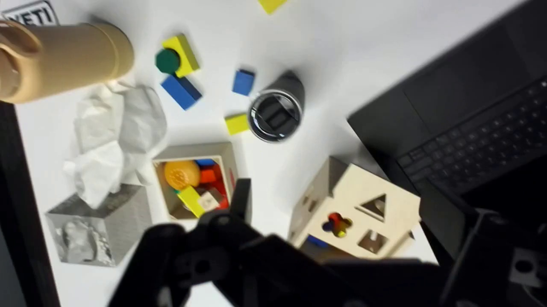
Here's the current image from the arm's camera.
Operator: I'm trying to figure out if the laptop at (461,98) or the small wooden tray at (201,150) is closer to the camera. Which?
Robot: laptop
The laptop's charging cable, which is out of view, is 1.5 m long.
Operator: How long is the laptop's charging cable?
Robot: 1.5 m
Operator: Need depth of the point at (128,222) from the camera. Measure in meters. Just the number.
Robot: 0.594
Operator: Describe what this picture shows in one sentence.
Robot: A robot gripper is seen above a white table holding colourful blocks, a box of small toys, a wooden shape-sorter, a tan bottle, a dark cup, crumpled white paper or cloth and a black laptop.
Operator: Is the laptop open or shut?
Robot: The laptop is open.
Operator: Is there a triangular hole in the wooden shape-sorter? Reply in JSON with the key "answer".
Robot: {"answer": "yes"}
